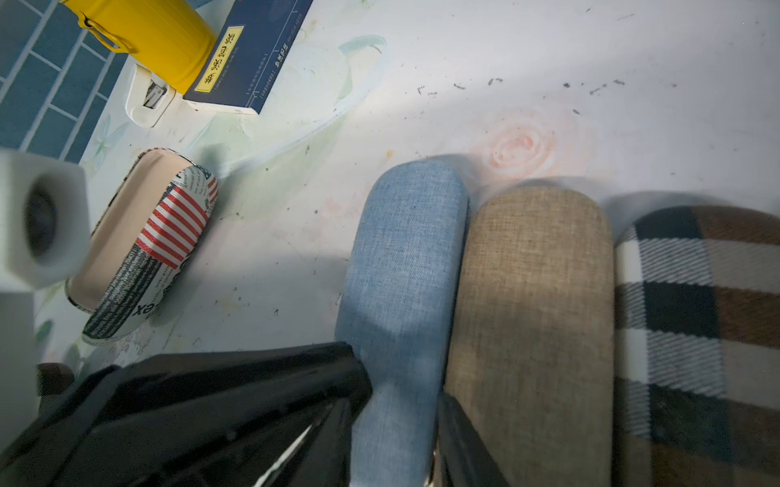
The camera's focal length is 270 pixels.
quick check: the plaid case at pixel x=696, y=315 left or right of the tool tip right
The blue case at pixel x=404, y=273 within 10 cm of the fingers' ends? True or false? True
